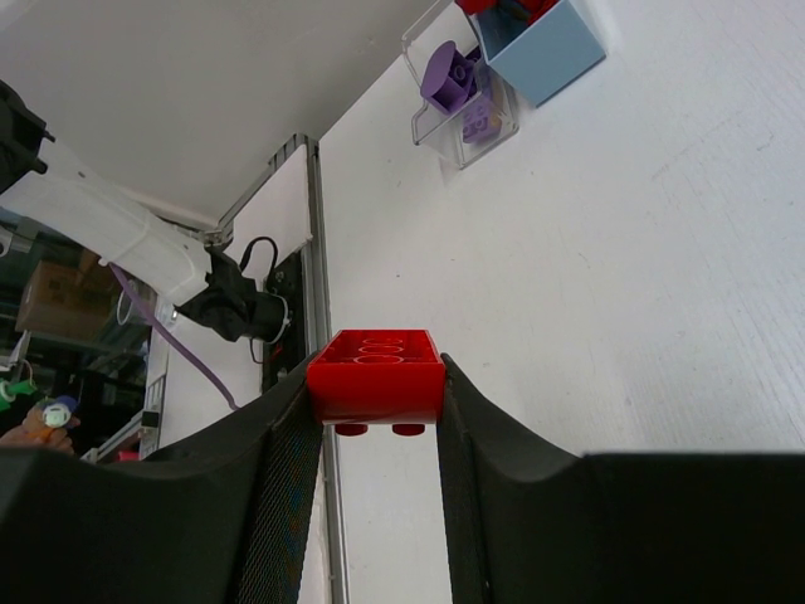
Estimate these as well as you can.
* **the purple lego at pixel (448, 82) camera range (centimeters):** 46.6
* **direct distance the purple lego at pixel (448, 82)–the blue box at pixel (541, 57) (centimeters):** 9.6
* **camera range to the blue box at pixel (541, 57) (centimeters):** 40.1
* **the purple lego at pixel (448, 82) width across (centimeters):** 5.6
